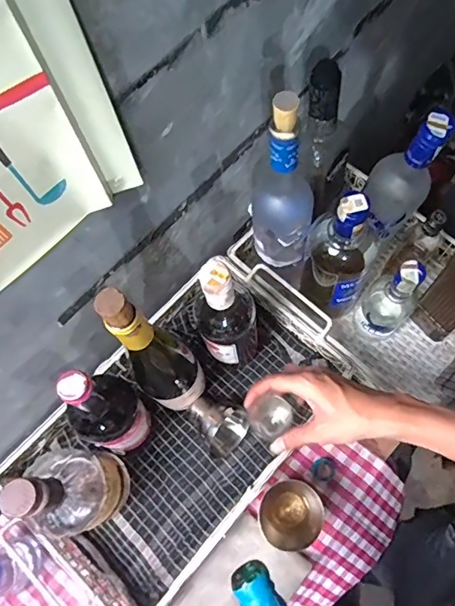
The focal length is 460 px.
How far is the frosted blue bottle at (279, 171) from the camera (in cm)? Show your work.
Endpoints: (281, 91), (280, 267)
True span ≈ 20.3 cm
Span in the image = √((281 − 280)² + (267 − 91)²) = 176 px
Distance from the camera = focal length × true span / span in the image = 460 × 20.3 / 176 = 53.1 cm
